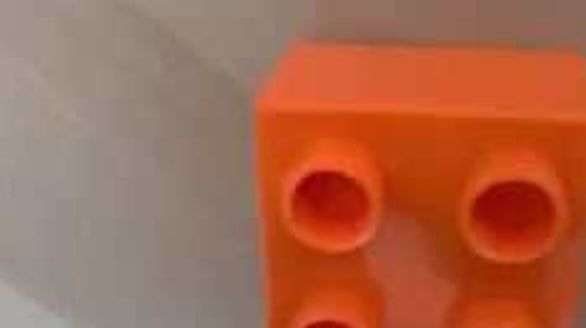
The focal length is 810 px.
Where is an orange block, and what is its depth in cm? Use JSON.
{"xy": [429, 146], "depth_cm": 7.3}
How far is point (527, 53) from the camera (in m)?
0.080
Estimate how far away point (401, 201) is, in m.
0.076
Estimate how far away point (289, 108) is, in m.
0.072
